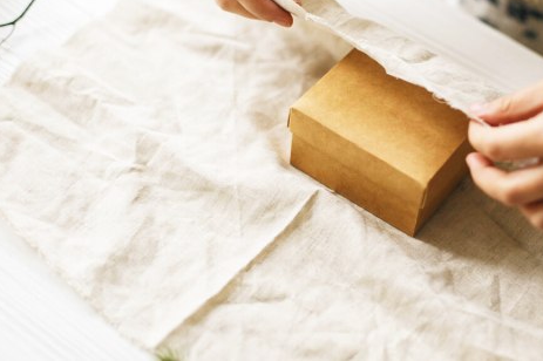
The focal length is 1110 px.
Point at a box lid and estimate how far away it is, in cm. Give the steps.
Position in the image: (384, 116)
Opposite edges: (313, 86), (456, 149)
Span in the image = √((456 − 313)² + (149 − 86)²) = 156 px
True span ≈ 10.3 cm
Depth = focal length × true span ÷ span in the image = 1110 × 10.3 ÷ 156 = 73.3 cm
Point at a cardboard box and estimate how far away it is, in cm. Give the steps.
Position in the image: (380, 142)
Opposite edges: (305, 95), (450, 189)
Span in the image = √((450 − 305)² + (189 − 95)²) = 173 px
True span ≈ 11.4 cm
Depth = focal length × true span ÷ span in the image = 1110 × 11.4 ÷ 173 = 73.1 cm
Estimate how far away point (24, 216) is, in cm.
73.1
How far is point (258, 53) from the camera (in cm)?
83.0
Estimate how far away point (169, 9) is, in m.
0.852
